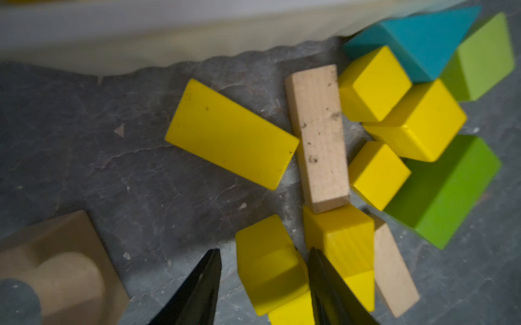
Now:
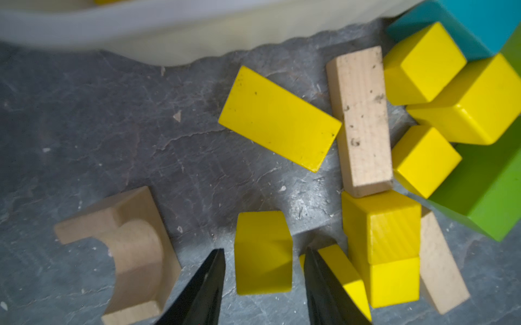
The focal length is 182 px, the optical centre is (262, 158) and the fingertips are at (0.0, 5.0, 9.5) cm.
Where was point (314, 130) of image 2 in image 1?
[271, 147]
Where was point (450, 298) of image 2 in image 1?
[403, 301]
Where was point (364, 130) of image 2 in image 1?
[321, 147]
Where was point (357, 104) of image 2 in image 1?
[314, 122]
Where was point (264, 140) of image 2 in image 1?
[218, 158]
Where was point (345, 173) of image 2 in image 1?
[305, 189]
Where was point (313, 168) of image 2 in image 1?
[271, 186]
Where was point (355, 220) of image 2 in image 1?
[315, 235]
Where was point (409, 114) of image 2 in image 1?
[365, 130]
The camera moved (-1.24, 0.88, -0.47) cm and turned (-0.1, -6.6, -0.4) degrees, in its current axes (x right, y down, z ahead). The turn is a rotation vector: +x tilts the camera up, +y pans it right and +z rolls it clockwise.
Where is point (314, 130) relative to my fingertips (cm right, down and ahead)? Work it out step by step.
Match in image 1: (271, 147)
Lens distortion: small
With the camera's turn undone = (271, 147) rotated by (0.1, 6.6, 0.4) degrees = (292, 147)
Shift in x = 292 - 314 = -22 px
Pixels from centre = 292 - 262 = 30 px
Depth = (focal length × move right - pixels from centre × move ahead) / shift = (182 × (-1.24) - 30 × (-0.47)) / (-22) = (-225.68 - (-14.1)) / (-22) = -211.58 / (-22) = 9.6 cm
Right of the camera = (x - centre x) × depth / focal length = (314 - 262) × 9.6 / 182 = 2.7 cm
Down from the camera = (y - centre y) × depth / focal length = (130 - 158) × 9.6 / 182 = -1.5 cm
From the fingertips = (right, down, depth) - fingertips = (2.7, -1.5, 9.6) - (0.0, 5.0, 9.5) = (2.7, -6.5, 0.1) cm
Between the fingers? no
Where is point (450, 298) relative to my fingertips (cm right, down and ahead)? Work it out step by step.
Match in image 1: (403, 301)
Lens distortion: small
With the camera's turn undone = (403, 301) rotated by (0.1, 6.6, 0.4) degrees = (439, 317)
Shift in y = 317 - 298 = 19 px
Pixels from centre = 317 - 158 = 159 px
Depth = (focal length × move down - pixels from centre × move ahead) / shift = (182 × 0.88 - 159 × (-0.47)) / 19 = (160.16 - (-74.73)) / 19 = 234.89 / 19 = 12.4 cm
Right of the camera ≈ 12.8 cm
Down from the camera ≈ 9.1 cm
From the fingertips = (right, down, depth) - fingertips = (12.8, 9.1, 12.4) - (0.0, 5.0, 9.5) = (12.8, 4.1, 2.9) cm
Between the fingers? no
